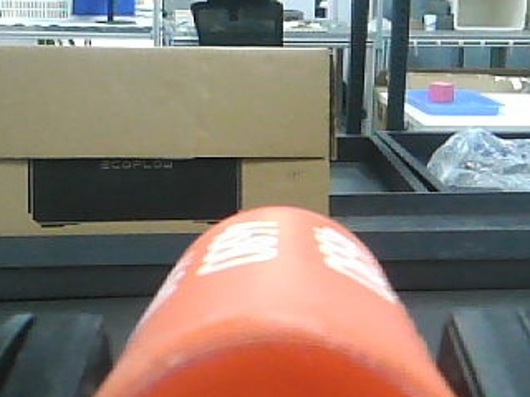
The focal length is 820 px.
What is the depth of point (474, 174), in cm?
165.1
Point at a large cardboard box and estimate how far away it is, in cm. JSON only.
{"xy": [68, 139], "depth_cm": 90.6}
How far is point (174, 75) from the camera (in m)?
0.913
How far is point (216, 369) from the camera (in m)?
0.079
